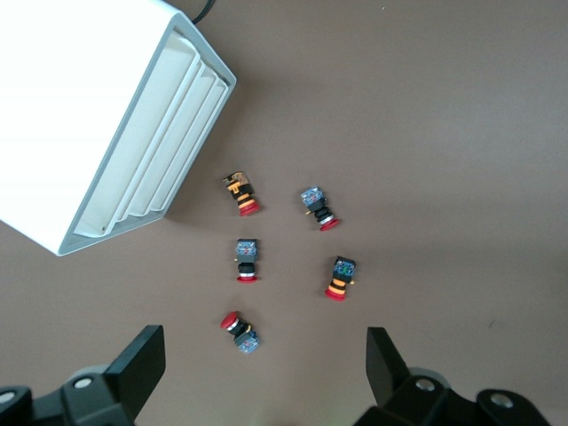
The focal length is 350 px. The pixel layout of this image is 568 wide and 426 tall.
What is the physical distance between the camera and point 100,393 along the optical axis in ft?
0.33

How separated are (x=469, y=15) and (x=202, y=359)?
2.613 feet

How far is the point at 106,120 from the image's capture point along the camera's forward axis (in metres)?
0.34

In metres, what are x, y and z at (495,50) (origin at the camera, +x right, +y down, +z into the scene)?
(0.353, -0.282, 0.576)

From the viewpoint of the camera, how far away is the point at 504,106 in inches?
23.17

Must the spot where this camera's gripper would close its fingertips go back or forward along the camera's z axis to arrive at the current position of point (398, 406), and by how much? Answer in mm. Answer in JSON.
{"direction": "back", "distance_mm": 70}

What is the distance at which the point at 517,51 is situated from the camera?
574 millimetres

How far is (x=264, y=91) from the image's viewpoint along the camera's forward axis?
0.61 metres

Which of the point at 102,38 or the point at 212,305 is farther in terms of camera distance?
the point at 212,305

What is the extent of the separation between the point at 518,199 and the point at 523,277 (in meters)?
0.15

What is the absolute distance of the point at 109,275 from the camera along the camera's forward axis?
0.68m

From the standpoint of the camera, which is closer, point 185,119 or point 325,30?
point 185,119

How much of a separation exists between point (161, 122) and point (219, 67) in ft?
0.47

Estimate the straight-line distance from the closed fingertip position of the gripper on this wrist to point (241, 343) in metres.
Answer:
0.53

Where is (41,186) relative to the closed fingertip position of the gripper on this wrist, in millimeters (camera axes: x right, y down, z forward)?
(-247, -94, 193)

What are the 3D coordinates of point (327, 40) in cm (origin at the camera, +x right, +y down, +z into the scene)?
(7.1, -30.3, 58.8)

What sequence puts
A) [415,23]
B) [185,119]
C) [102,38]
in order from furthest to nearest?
1. [415,23]
2. [185,119]
3. [102,38]

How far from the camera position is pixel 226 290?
0.67 metres

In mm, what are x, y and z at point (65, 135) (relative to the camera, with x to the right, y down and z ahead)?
(-226, -83, 348)

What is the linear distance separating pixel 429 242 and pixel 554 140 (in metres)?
0.27

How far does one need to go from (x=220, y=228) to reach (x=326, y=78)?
331 mm

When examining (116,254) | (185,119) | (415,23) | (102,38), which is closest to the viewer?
(102,38)

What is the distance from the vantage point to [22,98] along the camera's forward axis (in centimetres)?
34.4

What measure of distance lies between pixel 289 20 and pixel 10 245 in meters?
0.69

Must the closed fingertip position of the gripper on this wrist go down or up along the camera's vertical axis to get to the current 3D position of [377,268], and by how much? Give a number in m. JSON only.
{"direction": "down", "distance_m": 0.035}

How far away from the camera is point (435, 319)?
654mm

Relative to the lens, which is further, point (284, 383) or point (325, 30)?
point (284, 383)
